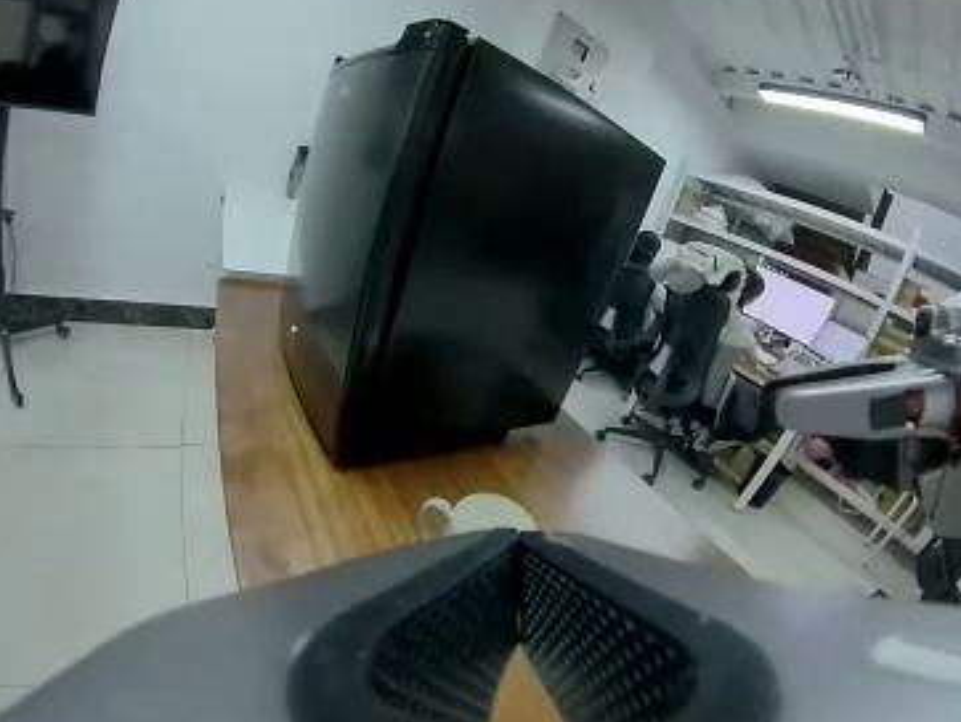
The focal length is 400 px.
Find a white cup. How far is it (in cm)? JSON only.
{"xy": [479, 513], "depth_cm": 35.1}
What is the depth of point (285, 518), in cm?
36.2
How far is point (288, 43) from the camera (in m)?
1.369
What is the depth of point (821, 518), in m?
2.116
